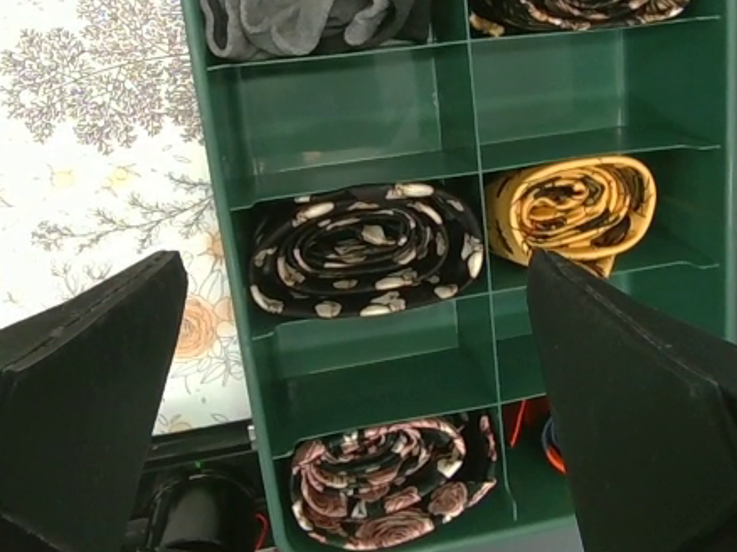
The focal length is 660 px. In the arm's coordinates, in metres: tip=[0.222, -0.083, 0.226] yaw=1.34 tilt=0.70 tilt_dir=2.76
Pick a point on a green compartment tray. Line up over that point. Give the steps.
Green compartment tray: at (458, 108)
Where the gripper would land: (308, 143)
Error right in the image ≈ 0.071 m
Error up in the image ≈ 0.022 m
Image right, in the arm's axes = (cos(yaw), sin(yaw)) = (cos(1.34), sin(1.34)) = (0.229, 0.973)
Image up, in the arm's axes = (-sin(yaw), cos(yaw)) = (-0.973, 0.229)
Move = error right × image right + error up × image up = 0.071 × (0.229, 0.973) + 0.022 × (-0.973, 0.229) = (-0.005, 0.074) m
Target = tip + move = (0.222, -0.083) + (-0.005, 0.074) = (0.217, -0.009) m
Distance to move = √((-0.005)² + 0.074²) = 0.074 m
Lined up to begin with (within 0.02 m)? 0.074 ≥ 0.02, so no
